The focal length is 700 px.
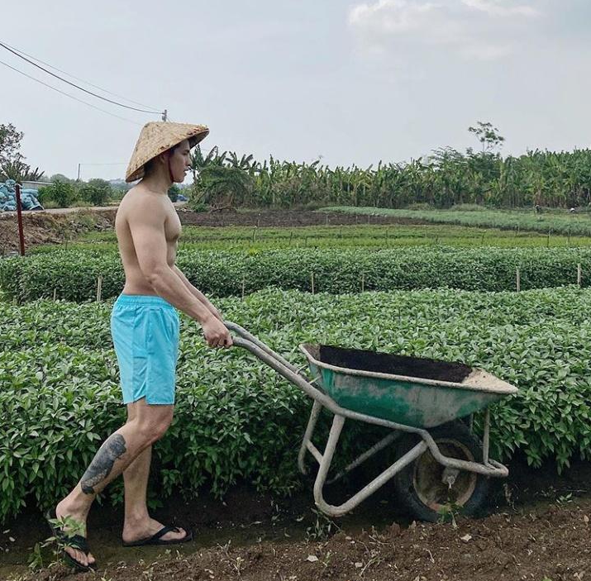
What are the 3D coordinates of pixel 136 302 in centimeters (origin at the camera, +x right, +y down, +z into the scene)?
(-82, 6, 360)

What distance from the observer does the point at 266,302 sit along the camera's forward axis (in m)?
7.48

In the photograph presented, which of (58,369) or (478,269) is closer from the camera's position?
(58,369)

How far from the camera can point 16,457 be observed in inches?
146

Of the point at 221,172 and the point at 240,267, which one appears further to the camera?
the point at 221,172

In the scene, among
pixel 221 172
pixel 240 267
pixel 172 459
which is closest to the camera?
pixel 172 459

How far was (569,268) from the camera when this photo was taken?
1335 cm

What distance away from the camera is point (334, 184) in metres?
41.2

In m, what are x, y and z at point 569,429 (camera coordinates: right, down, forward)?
(1.80, 0.91, 4.60)

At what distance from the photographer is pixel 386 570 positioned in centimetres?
333

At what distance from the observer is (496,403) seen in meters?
4.49

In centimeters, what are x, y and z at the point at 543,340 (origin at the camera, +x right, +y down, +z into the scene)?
(194, 39, 547)

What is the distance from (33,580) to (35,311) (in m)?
4.11

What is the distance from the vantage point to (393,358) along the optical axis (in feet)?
14.8

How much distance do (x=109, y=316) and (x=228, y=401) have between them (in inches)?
119

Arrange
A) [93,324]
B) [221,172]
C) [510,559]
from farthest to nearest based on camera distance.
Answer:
[221,172]
[93,324]
[510,559]

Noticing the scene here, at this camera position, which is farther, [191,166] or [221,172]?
[221,172]

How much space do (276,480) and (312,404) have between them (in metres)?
0.51

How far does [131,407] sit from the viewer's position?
3609 millimetres

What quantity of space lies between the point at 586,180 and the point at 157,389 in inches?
1689

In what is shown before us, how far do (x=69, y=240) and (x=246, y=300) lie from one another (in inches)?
641

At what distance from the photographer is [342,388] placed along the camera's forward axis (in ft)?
12.2

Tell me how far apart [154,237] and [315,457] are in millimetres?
1581
